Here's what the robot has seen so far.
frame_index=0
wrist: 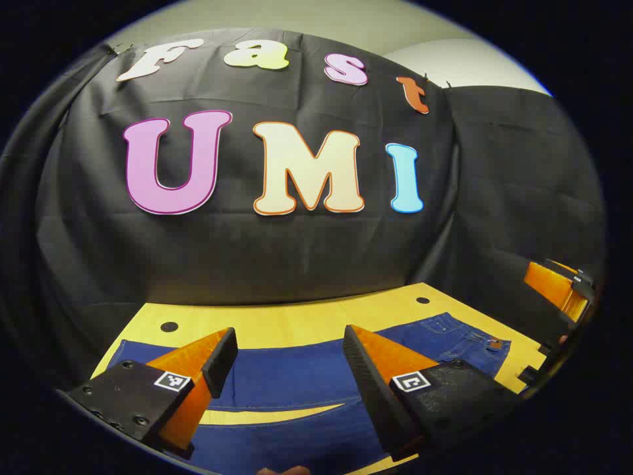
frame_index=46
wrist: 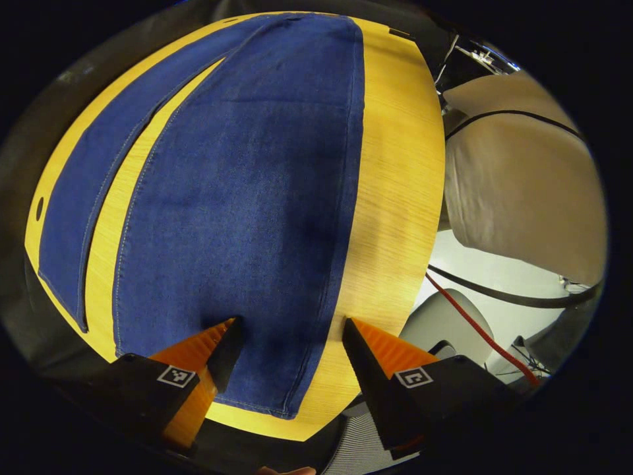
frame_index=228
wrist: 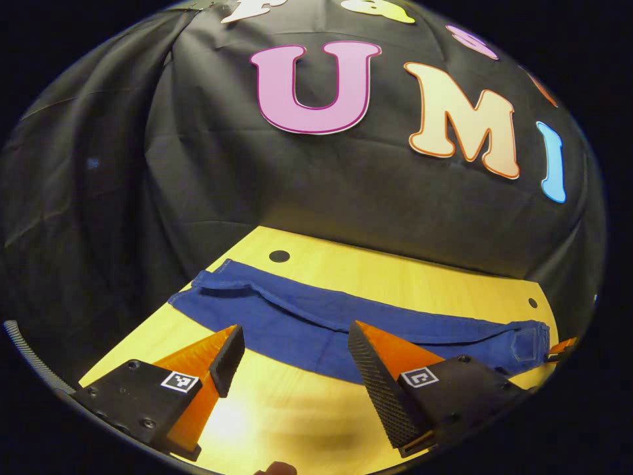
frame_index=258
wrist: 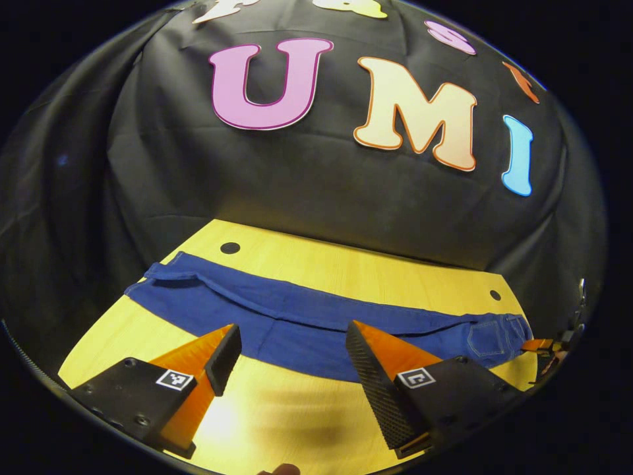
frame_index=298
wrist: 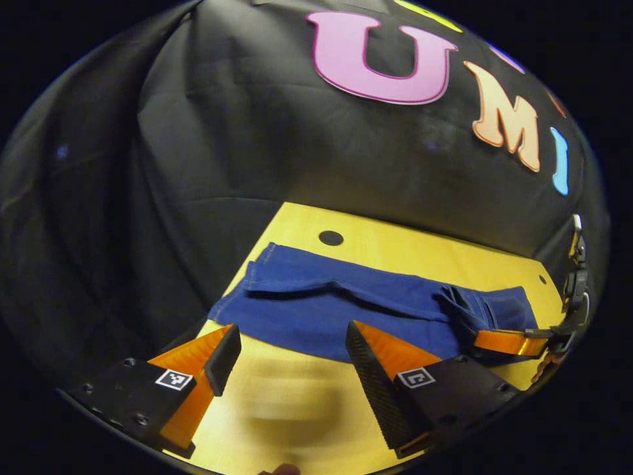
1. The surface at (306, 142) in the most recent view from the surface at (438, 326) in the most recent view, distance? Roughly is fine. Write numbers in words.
Forty-nine centimetres.
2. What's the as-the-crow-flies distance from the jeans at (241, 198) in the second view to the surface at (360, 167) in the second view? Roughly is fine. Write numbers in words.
Ten centimetres.
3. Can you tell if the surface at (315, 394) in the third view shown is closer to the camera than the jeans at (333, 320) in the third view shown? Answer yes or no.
Yes.
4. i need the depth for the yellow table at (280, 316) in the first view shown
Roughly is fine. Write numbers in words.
Fifty-six centimetres.
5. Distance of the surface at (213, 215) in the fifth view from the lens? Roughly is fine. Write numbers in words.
Fifty-six centimetres.
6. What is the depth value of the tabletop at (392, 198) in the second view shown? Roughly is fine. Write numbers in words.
Sixteen centimetres.
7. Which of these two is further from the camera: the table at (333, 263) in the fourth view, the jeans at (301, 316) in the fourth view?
The table.
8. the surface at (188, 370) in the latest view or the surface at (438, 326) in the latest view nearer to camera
The surface at (188, 370) in the latest view.
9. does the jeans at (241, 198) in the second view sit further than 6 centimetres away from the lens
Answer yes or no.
Yes.
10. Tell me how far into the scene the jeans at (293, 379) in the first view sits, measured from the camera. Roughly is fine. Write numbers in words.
Thirty-three centimetres.
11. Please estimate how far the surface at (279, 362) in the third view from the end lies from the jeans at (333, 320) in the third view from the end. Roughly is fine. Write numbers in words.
Fourteen centimetres.
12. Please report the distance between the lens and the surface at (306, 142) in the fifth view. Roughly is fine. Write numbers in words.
Forty-four centimetres.
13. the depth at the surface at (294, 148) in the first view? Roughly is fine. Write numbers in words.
Fifty centimetres.
